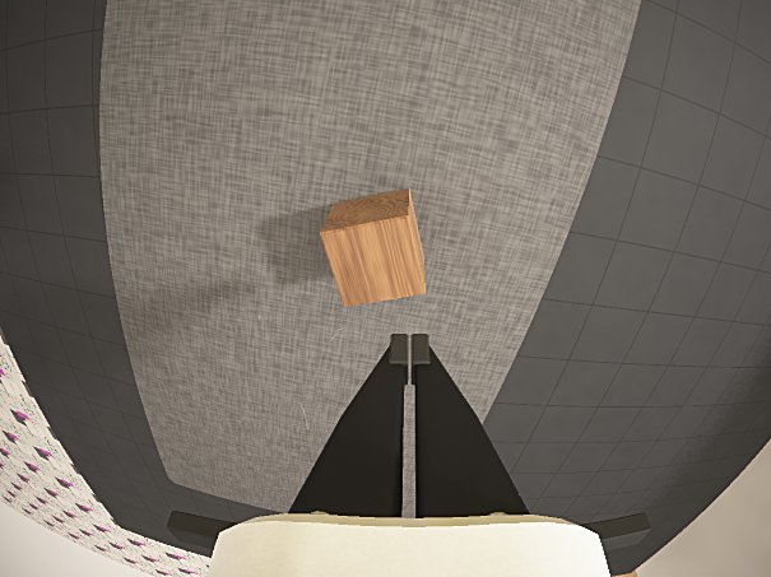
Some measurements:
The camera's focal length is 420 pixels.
How far should the hand move laterally to line up with the cube (inches)?
Answer: left 0.6 inches
What horizontal-and-vertical displacement aligns the gripper with pixel <486, 162>?
A: right 1.5 inches and up 1.9 inches
B: right 1.5 inches and down 1.9 inches
C: left 1.5 inches and down 1.9 inches
D: left 1.5 inches and up 1.9 inches
Answer: A
Which would be closer to the fingertips, pixel <254, 475> or pixel <351, 24>?
A: pixel <351, 24>
B: pixel <254, 475>
Answer: A
in my own camera frame should I move up or down so I'm pointing straight at the cube
A: up
B: down
Answer: A
